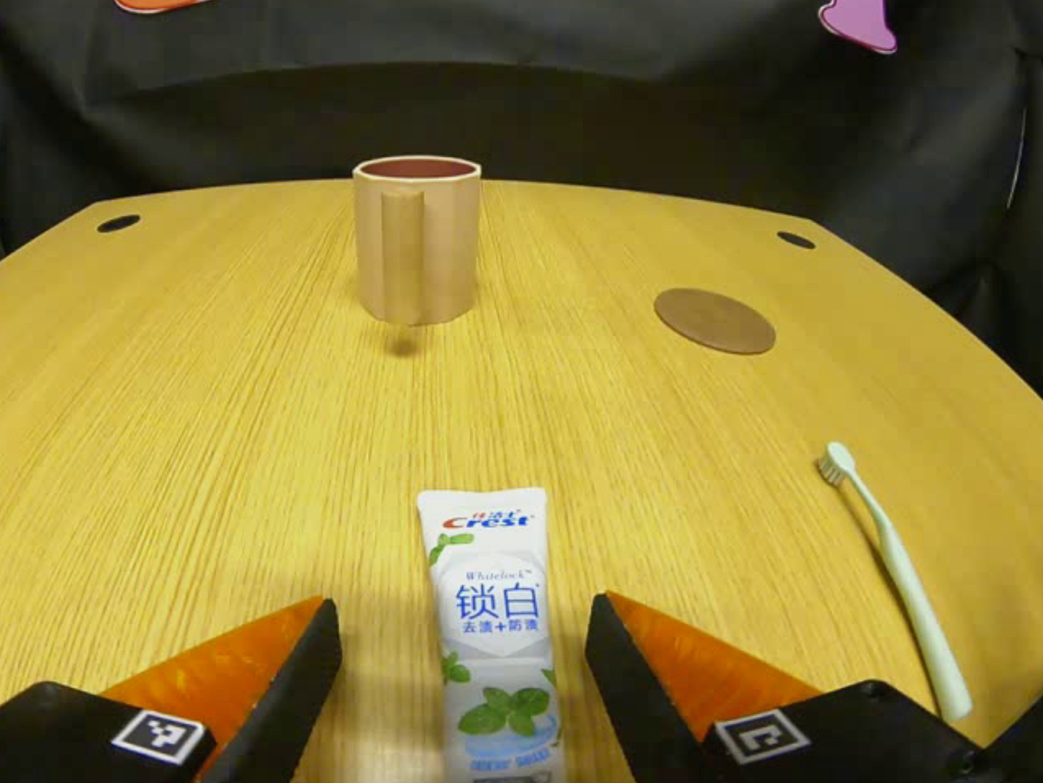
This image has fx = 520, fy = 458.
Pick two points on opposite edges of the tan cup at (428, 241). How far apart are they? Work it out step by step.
True size ≈ 7.0 cm
Edges: (354, 241), (477, 241)
Size in pixels = 477 - 354 = 123 px
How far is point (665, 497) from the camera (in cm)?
21.2
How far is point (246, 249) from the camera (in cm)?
40.4
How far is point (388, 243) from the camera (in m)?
0.255
